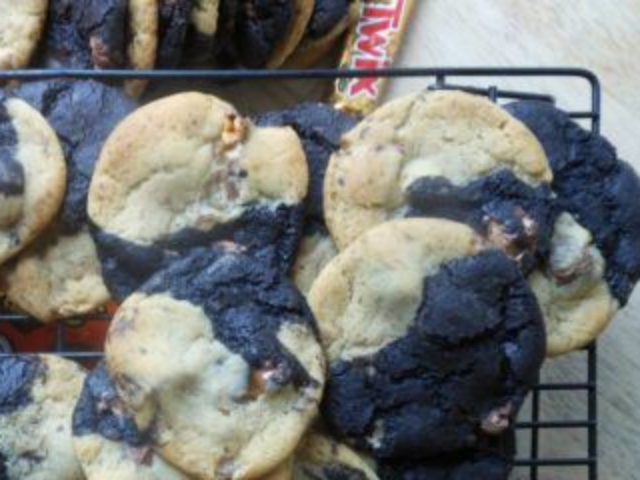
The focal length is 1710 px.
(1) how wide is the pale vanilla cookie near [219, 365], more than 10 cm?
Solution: no
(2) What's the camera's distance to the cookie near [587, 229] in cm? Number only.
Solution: 62.5
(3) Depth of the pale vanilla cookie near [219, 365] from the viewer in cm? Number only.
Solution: 57.7
